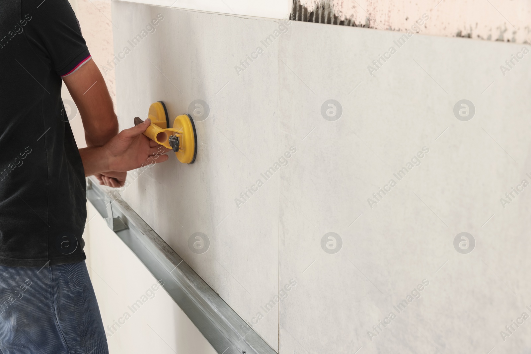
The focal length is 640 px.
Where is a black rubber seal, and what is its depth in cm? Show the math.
Position in the image: (194, 139)
Opposite edges: (189, 114), (193, 162)
Span in pixels = √((193 − 189)² + (162 − 114)²) = 48 px
True span ≈ 12.0 cm
Depth = focal length × true span / span in pixels = 640 × 12.0 / 48 = 160.0 cm
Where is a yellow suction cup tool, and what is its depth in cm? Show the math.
Position in the image: (173, 135)
Opposite edges: (148, 111), (196, 154)
Span in pixels = √((196 − 148)² + (154 − 111)²) = 64 px
True span ≈ 16.4 cm
Depth = focal length × true span / span in pixels = 640 × 16.4 / 64 = 164.0 cm
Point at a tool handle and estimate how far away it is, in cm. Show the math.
Position in the image: (154, 133)
Opposite edges: (134, 117), (171, 147)
Span in pixels = √((171 − 134)² + (147 − 117)²) = 48 px
True span ≈ 12.3 cm
Depth = focal length × true span / span in pixels = 640 × 12.3 / 48 = 164.0 cm
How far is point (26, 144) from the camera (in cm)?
155.0
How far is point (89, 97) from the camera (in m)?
1.628
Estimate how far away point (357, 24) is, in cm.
113.1
